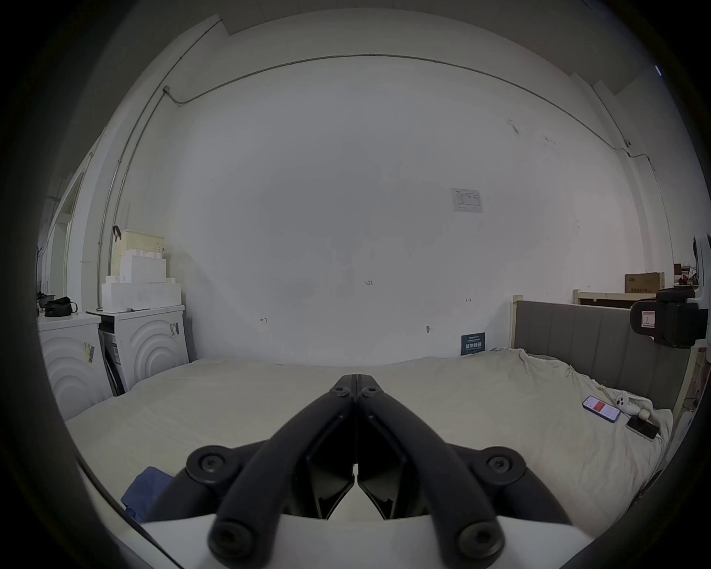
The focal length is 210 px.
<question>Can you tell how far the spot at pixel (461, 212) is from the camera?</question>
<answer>Roughly 46.0 inches</answer>
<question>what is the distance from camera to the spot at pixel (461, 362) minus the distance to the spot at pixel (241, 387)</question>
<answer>Roughly 8.8 inches</answer>
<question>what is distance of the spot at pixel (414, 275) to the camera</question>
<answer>Roughly 46.1 inches</answer>
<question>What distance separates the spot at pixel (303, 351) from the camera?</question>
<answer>Roughly 46.3 inches</answer>
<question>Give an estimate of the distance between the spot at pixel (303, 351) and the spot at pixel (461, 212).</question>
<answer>Roughly 51.1 inches</answer>
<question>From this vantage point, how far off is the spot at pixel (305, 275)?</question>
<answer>Roughly 46.7 inches</answer>
